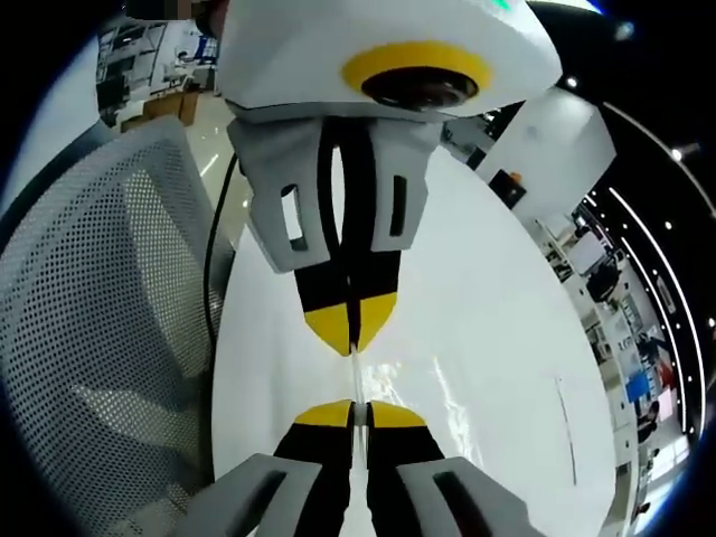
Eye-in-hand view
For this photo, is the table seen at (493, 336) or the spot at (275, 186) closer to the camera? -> spot at (275, 186)
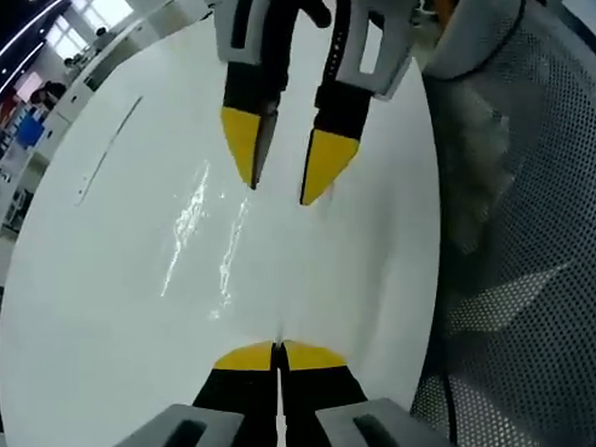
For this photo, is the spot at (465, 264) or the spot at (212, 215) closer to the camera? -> spot at (465, 264)
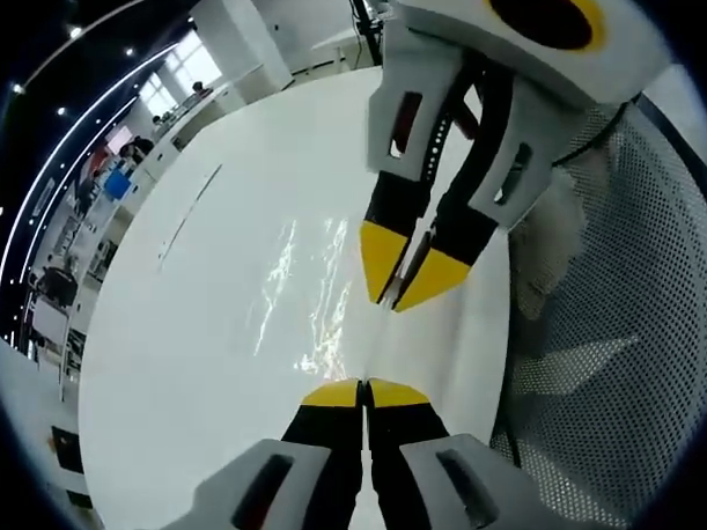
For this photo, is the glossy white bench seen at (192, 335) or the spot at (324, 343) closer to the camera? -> spot at (324, 343)
